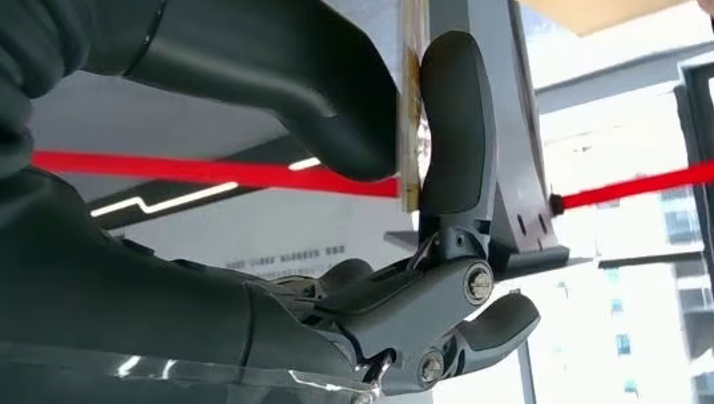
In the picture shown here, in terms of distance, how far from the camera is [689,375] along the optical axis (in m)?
3.565

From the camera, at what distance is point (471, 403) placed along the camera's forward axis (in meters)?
3.644

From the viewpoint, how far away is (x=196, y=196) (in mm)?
5027

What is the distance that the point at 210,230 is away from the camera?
15.984 ft

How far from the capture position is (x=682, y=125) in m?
3.635

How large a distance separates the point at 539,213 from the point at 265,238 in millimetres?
3212

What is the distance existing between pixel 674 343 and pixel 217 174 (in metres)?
3.712

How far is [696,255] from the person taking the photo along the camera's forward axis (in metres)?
3.566

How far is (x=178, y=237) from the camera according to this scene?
5170 millimetres

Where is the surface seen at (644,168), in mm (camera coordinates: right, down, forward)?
(2084, -241, 3911)

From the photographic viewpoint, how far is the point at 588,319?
4.047m

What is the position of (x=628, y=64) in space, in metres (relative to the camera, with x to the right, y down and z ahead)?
(1.790, -0.907, 3.535)

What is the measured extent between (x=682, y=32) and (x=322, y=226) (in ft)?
8.499

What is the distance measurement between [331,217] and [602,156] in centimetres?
206.8

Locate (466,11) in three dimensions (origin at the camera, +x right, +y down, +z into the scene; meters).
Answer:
(0.270, -0.472, 1.369)

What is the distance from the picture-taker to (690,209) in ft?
11.830
